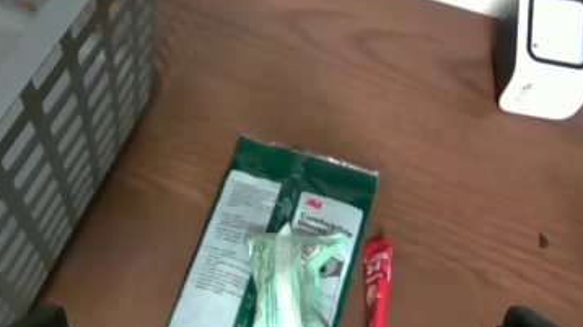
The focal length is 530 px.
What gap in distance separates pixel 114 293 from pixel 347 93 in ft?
1.017

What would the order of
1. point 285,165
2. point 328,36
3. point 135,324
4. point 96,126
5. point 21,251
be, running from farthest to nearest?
point 328,36
point 285,165
point 135,324
point 96,126
point 21,251

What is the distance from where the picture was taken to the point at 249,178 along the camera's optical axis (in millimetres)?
498

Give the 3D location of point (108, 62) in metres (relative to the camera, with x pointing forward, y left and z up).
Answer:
(0.336, 0.118, 0.065)

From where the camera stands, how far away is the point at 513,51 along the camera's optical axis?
56.4 centimetres

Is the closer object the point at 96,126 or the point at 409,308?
the point at 96,126

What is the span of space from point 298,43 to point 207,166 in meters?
0.189

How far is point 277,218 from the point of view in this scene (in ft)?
1.561

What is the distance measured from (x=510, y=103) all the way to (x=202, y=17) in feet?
1.170

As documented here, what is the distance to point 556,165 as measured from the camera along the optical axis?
1.875 feet

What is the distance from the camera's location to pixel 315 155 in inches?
20.63

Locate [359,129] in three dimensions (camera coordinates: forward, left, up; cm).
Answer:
(55.6, -7.0, 3.6)

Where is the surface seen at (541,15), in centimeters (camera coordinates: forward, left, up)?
(56.0, -26.4, 15.7)

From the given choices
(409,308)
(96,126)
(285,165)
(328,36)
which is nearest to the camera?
(96,126)

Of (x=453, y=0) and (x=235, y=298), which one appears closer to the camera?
(x=235, y=298)

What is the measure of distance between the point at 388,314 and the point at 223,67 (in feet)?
0.986

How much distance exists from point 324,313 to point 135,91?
0.242 metres

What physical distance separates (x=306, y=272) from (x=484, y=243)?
0.622 feet

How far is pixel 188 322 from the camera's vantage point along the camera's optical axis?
424 millimetres

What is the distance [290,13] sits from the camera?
62.0 cm

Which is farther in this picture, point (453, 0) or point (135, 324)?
point (453, 0)

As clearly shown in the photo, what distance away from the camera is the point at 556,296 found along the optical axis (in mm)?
497

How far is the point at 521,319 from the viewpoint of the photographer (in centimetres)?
8.7
